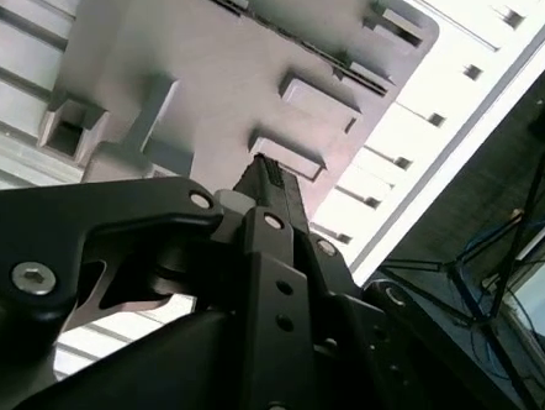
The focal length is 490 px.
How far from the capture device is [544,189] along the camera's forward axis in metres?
1.298

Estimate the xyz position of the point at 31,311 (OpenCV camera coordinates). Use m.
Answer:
(-0.035, 0.016, 0.068)

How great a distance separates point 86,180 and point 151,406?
17.4 centimetres

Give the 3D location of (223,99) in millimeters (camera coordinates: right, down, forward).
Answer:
(-35, -75, 347)

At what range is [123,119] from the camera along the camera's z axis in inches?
13.78

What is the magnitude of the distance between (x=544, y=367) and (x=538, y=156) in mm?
525

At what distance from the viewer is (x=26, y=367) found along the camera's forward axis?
0.237 feet

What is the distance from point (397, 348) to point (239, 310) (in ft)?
0.104

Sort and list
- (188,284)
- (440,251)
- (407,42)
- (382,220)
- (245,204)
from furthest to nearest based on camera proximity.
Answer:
(440,251) > (382,220) > (407,42) > (245,204) > (188,284)

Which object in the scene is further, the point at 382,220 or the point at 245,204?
the point at 382,220

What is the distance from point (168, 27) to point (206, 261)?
251 mm

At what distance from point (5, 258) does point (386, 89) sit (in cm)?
29.1

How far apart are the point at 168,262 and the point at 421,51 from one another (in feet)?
0.926

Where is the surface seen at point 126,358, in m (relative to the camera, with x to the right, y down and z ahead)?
(-0.022, 0.023, 0.071)

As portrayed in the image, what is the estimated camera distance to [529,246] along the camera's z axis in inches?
46.64

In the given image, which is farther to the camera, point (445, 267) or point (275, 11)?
point (445, 267)

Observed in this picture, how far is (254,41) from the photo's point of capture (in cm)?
32.9

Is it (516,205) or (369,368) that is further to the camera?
(516,205)

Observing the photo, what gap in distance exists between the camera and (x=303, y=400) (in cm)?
7.3

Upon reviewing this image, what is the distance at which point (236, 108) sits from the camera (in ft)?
1.150

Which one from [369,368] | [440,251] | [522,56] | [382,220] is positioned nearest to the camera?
[369,368]

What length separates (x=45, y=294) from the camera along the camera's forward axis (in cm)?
7.2

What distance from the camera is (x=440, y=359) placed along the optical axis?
0.353ft
